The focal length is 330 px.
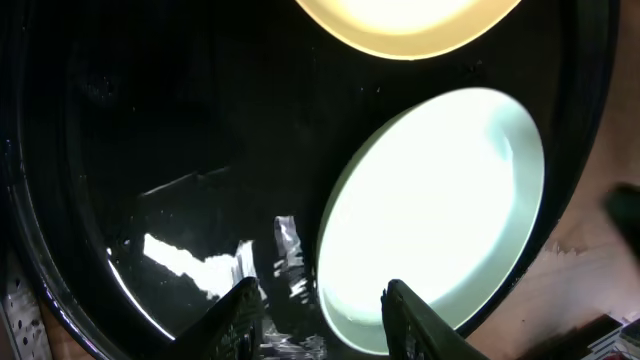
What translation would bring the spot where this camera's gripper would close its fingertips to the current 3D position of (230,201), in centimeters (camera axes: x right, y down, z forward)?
(-4.4, -2.4, 6.3)

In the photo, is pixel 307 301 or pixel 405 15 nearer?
pixel 405 15

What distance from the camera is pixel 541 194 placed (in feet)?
0.857

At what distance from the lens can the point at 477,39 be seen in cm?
19.7

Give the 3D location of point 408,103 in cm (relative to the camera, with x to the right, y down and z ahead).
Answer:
(5.0, -4.5, 18.9)

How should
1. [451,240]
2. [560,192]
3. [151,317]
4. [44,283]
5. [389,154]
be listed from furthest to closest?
[560,192]
[451,240]
[389,154]
[151,317]
[44,283]

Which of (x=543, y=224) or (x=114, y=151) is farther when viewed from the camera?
(x=543, y=224)

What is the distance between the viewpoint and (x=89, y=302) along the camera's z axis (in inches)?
5.45

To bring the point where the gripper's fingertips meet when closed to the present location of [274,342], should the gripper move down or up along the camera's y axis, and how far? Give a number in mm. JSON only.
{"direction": "down", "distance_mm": 67}

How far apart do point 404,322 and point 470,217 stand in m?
0.200

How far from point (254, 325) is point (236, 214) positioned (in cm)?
7.9

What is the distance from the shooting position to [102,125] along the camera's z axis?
12.4 cm

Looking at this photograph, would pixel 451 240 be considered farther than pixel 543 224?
No

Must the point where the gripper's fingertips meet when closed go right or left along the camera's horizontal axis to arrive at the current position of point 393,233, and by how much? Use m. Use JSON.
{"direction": "right", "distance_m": 0.048}

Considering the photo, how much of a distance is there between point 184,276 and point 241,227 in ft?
0.118

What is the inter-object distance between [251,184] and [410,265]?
0.453 ft

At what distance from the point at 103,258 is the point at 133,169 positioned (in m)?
0.042

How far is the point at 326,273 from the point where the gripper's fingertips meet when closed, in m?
0.106

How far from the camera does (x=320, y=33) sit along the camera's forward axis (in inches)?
5.98

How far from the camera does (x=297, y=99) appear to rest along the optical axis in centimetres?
15.7

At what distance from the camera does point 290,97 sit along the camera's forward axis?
15.5cm

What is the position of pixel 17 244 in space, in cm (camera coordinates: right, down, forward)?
(-11.4, 2.4, 12.1)

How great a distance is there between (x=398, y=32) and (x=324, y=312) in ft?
0.538

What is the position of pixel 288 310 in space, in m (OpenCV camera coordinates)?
(-0.021, 0.079, 0.198)

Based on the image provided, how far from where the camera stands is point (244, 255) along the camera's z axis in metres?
0.172

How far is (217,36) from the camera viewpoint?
13.2cm

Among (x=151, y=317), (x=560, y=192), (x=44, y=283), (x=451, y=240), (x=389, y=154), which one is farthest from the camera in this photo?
(x=560, y=192)
